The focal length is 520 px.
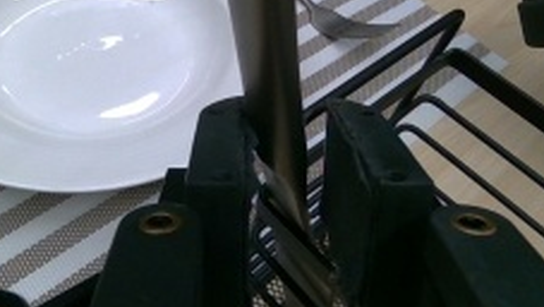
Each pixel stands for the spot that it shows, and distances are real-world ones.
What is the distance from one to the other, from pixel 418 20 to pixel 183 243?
336mm

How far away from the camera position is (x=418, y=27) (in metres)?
0.361

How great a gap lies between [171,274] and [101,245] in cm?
18.9

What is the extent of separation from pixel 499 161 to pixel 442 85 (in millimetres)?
60

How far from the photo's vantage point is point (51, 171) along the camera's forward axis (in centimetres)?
21.8

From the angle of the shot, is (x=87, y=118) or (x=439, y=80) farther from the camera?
(x=439, y=80)

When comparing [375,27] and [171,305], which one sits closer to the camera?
[171,305]

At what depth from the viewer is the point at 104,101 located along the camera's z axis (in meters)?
0.275

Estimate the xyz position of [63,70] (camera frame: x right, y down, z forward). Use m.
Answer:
(-0.117, -0.046, 0.283)

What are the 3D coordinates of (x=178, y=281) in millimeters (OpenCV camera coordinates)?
(-11, 15, 61)

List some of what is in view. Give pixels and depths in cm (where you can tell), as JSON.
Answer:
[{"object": "caddy", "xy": [504, 154]}, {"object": "plate", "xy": [41, 46], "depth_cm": 29.0}]

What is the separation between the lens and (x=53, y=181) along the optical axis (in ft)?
0.700

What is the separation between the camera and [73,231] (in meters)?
0.239

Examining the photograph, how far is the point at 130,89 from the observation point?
28.3 cm

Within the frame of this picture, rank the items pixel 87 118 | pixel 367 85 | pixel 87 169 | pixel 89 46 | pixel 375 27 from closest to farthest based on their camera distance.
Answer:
1. pixel 87 169
2. pixel 87 118
3. pixel 89 46
4. pixel 367 85
5. pixel 375 27

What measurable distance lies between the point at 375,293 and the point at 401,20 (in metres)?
0.312

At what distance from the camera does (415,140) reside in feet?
0.991

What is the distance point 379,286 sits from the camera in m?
0.082
